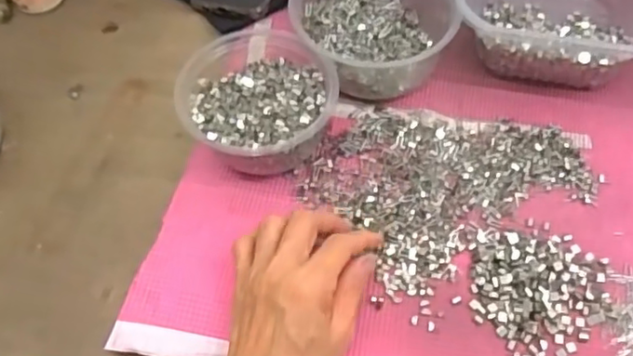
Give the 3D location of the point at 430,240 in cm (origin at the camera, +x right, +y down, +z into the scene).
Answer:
(8.4, 4.6, 43.5)

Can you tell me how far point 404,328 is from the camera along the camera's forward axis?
40.3 cm

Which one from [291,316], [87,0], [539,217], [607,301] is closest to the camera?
[291,316]

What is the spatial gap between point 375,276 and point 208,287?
0.118 m

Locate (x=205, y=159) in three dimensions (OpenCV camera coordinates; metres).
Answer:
(-0.084, -0.013, 0.490)

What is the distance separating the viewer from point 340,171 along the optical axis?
47.8 centimetres

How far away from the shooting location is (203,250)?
1.486 ft

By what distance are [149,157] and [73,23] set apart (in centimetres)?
18.4

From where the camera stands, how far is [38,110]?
1.813 ft

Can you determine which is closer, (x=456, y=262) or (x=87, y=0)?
(x=456, y=262)

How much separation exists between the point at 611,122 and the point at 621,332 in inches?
7.29

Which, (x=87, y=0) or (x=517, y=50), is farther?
(x=87, y=0)

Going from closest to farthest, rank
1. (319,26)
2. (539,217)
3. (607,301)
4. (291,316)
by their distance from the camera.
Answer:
(291,316) → (607,301) → (539,217) → (319,26)

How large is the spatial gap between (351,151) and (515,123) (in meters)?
0.138

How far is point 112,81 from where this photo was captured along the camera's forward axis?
57.1 cm

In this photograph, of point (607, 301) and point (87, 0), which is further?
point (87, 0)

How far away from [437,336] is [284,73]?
0.229 metres

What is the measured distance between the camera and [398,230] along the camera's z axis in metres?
0.440

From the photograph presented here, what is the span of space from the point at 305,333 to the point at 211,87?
0.214 metres

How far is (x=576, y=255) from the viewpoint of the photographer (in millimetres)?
418

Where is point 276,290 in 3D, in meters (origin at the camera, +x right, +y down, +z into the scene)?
(-0.023, 0.068, 0.367)

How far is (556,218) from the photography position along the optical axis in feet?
1.439

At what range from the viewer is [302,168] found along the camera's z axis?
18.99 inches
